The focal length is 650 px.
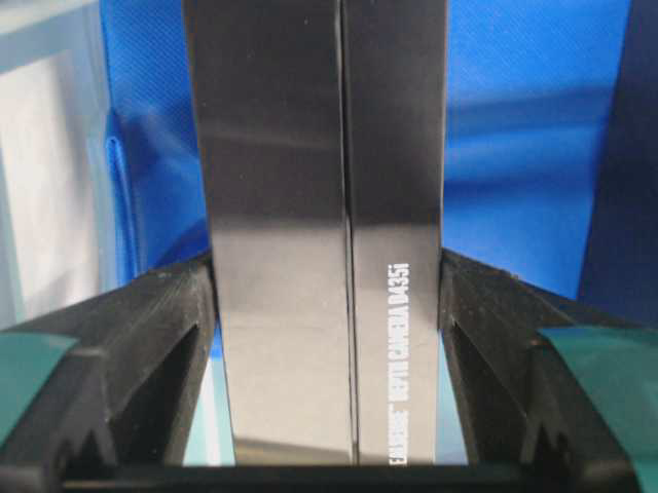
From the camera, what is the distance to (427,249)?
0.150m

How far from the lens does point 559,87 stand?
9.48 inches

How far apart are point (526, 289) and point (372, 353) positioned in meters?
0.045

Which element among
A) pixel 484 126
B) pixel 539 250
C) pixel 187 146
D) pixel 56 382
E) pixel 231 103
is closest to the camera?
pixel 56 382

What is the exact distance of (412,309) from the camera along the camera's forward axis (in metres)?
0.155

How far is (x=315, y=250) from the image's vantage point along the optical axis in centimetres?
14.9

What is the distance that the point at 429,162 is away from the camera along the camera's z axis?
14.3 centimetres

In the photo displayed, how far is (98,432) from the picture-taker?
0.096 metres

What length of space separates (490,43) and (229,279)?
0.444 ft

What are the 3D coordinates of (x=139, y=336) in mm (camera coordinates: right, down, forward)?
(-30, 16, 110)

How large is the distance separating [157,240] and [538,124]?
0.147 m

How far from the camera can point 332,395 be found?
0.163 m

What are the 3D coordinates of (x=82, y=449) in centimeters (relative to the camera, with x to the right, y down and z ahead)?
(-3.3, 2.9, 9.1)

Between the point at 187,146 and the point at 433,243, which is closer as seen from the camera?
the point at 433,243

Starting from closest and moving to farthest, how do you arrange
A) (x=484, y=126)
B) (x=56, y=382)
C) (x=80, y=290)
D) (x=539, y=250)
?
1. (x=56, y=382)
2. (x=80, y=290)
3. (x=484, y=126)
4. (x=539, y=250)

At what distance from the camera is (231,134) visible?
140 millimetres

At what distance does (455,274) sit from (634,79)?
0.141 m

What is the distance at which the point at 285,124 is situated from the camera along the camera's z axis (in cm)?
13.9

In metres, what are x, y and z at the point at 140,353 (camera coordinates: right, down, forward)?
(-0.030, 0.019, 0.111)

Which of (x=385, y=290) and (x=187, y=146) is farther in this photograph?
(x=187, y=146)

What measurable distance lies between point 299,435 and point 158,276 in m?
0.059

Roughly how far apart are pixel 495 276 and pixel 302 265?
4.3 cm

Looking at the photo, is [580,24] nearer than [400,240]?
No
